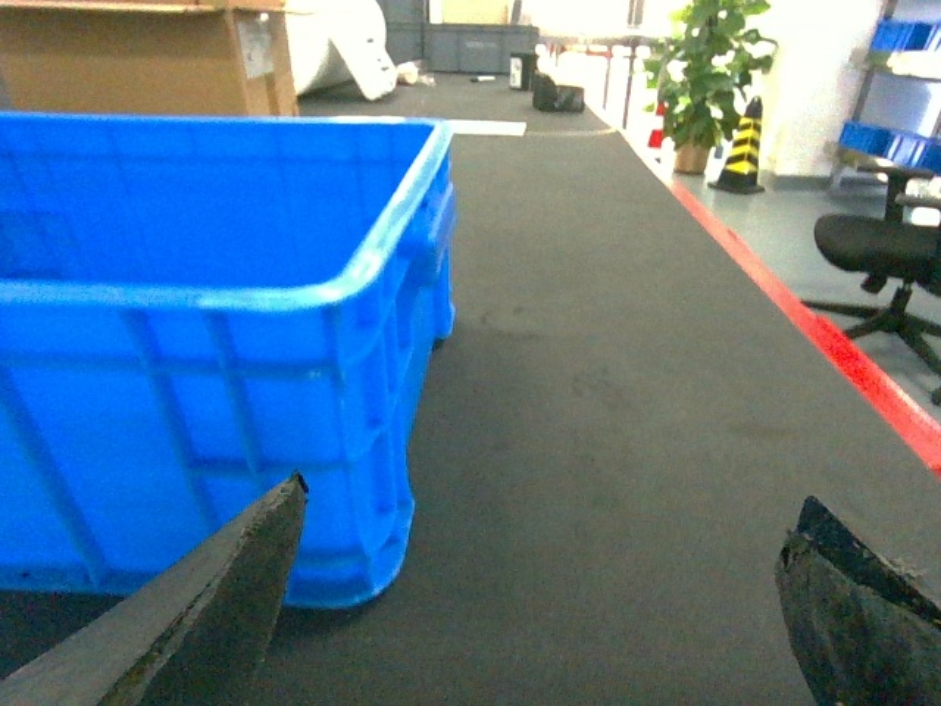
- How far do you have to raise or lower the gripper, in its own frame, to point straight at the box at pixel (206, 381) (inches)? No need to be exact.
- Down: 2 inches
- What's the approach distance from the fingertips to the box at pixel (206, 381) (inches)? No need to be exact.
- 4 inches
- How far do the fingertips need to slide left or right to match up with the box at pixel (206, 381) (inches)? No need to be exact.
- Left: 4 inches
